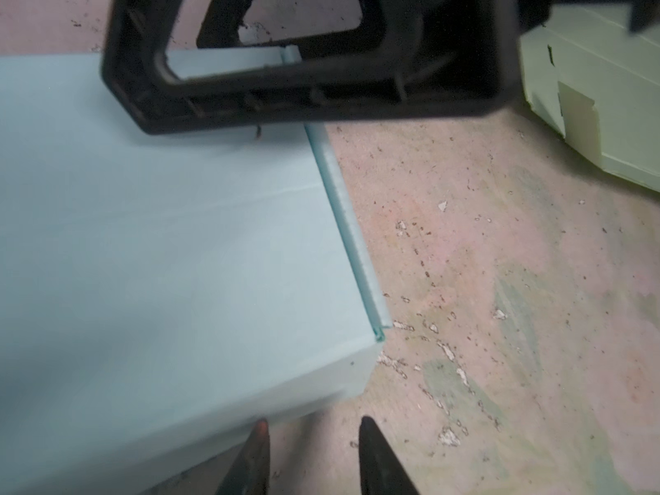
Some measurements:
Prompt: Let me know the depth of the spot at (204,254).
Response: 8 cm

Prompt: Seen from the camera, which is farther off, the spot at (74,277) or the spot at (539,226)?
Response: the spot at (539,226)

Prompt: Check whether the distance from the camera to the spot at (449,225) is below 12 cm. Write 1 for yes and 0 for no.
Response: 0

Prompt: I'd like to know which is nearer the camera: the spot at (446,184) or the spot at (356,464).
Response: the spot at (356,464)

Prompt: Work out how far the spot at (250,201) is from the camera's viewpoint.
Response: 9 cm

